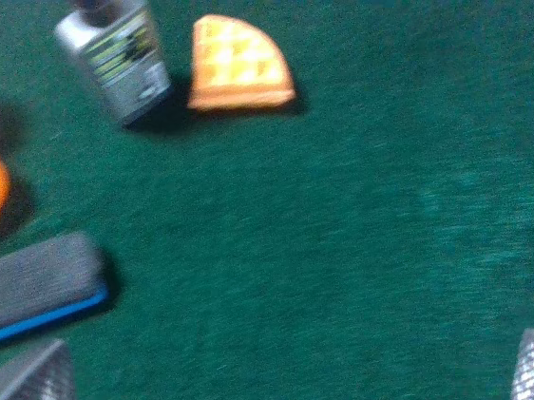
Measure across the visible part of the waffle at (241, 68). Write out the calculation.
Actual size ≈ 7.4 cm
Opposite edges: (241, 21), (241, 107)
Size in the image = 107 - 21 = 86 px
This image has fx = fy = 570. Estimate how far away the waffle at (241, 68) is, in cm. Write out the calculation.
Distance = focal length × actual size / size in the image = 570 × 7.4 / 86 = 49.0 cm
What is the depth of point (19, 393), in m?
0.091
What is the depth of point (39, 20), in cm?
57.4
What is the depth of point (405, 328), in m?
0.419
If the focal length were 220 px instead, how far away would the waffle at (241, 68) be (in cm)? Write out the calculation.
Distance = focal length × actual size / size in the image = 220 × 7.4 / 86 = 18.9 cm
